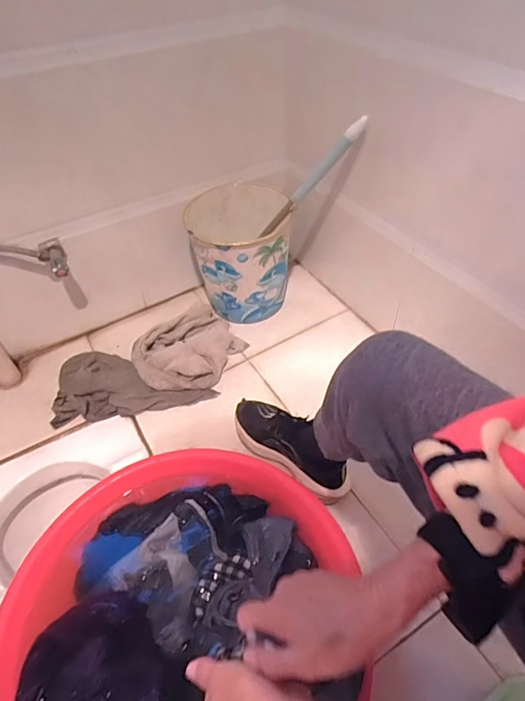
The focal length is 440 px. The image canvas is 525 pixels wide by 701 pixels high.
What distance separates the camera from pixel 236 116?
1.02 meters

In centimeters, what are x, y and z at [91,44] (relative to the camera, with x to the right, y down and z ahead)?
(-31.7, -56.7, 81.9)

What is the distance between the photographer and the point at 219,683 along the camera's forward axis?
359mm

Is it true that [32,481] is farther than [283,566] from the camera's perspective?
Yes

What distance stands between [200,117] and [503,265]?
0.71 meters

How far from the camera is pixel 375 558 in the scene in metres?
0.75

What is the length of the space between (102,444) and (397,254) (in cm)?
73.7

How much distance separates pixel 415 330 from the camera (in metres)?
0.96

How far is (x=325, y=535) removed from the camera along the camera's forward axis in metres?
0.64

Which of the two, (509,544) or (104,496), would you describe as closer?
(509,544)

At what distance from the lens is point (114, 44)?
0.83 meters

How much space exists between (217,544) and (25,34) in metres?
0.93

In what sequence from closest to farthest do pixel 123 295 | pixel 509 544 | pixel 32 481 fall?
pixel 509 544 → pixel 32 481 → pixel 123 295

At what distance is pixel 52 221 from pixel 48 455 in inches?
19.32

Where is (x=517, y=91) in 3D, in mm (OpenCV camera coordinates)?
(334, -339, 578)

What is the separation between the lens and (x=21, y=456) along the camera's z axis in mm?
929

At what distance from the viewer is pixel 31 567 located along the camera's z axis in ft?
2.00

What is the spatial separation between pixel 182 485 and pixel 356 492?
318 mm

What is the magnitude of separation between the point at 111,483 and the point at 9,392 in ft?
1.60

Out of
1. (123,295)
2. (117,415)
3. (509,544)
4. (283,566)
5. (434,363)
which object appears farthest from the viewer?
(123,295)

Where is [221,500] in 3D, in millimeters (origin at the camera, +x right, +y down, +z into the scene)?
(-66, 236, 698)

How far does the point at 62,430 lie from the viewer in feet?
3.16

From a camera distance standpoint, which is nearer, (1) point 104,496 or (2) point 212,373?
(1) point 104,496
